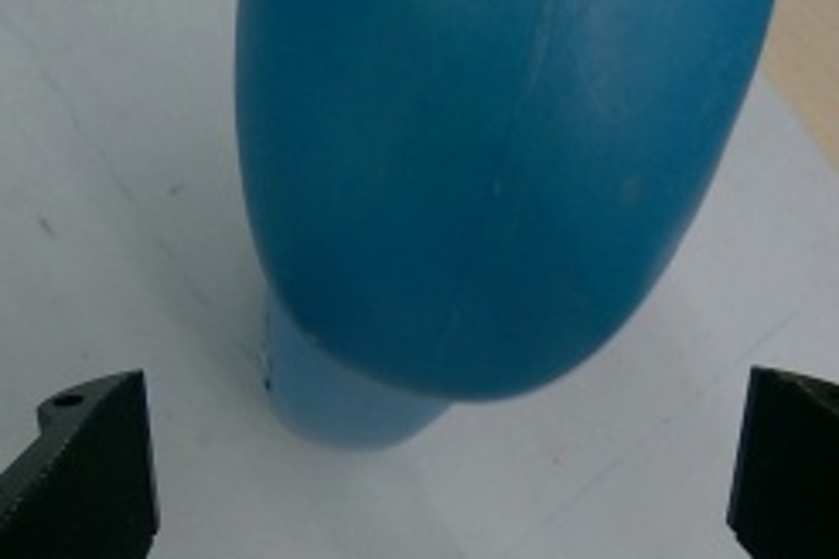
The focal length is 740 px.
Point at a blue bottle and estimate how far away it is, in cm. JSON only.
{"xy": [489, 100], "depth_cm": 5.9}
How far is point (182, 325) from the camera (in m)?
0.218
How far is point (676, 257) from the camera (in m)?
0.242
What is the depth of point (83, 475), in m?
0.081
